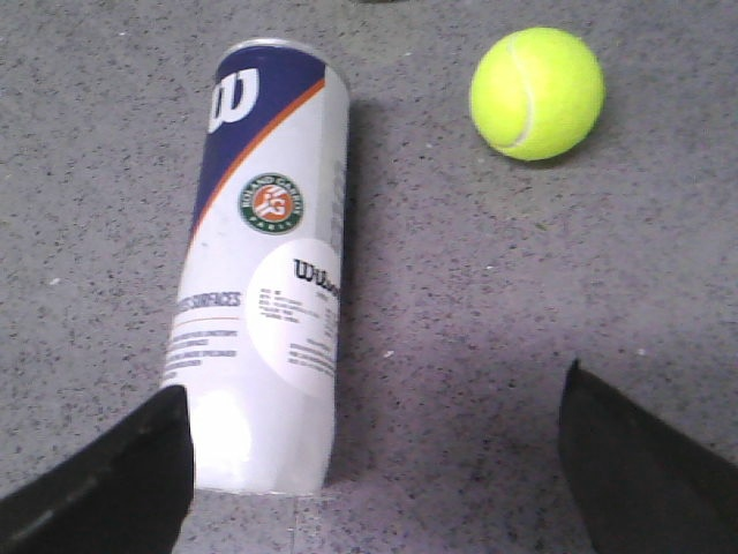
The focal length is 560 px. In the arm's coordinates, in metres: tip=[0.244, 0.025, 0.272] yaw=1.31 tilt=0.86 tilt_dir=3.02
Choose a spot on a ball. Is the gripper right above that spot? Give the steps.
Ball: at (535, 91)
Where the gripper would land: (434, 494)
Gap right in the image ~ 0.064 m
Gap up in the image ~ 0.163 m
Image right, in the arm's axes = (cos(yaw), sin(yaw)) = (cos(1.31), sin(1.31)) = (0.258, 0.966)
Image up, in the arm's axes = (-sin(yaw), cos(yaw)) = (-0.966, 0.258)
Move = gap right * image right + gap up * image up = 0.064 * (0.258, 0.966) + 0.163 * (-0.966, 0.258) = (-0.141, 0.104) m
Goal = tip + move = (0.244, 0.025) + (-0.141, 0.104) = (0.103, 0.129) m
Length of the move = sqrt((-0.141)**2 + 0.104**2) = 0.175 m
Lined up (within 0.02 m)? 0.175 >= 0.02, so no
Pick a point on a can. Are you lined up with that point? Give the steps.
Can: at (268, 266)
Where the gripper would land: (434, 494)
Gap right in the image ~ -0.054 m
Gap up in the image ~ 0.079 m
Image right, in the arm's axes = (cos(yaw), sin(yaw)) = (cos(1.31), sin(1.31)) = (0.258, 0.966)
Image up, in the arm's axes = (-sin(yaw), cos(yaw)) = (-0.966, 0.258)
Move = gap right * image right + gap up * image up = -0.054 * (0.258, 0.966) + 0.079 * (-0.966, 0.258) = (-0.090, -0.032) m
Goal = tip + move = (0.244, 0.025) + (-0.090, -0.032) = (0.154, -0.007) m
Length of the move = sqrt((-0.090)**2 + (-0.032)**2) = 0.096 m
Lined up (within 0.02 m)? 0.096 >= 0.02, so no
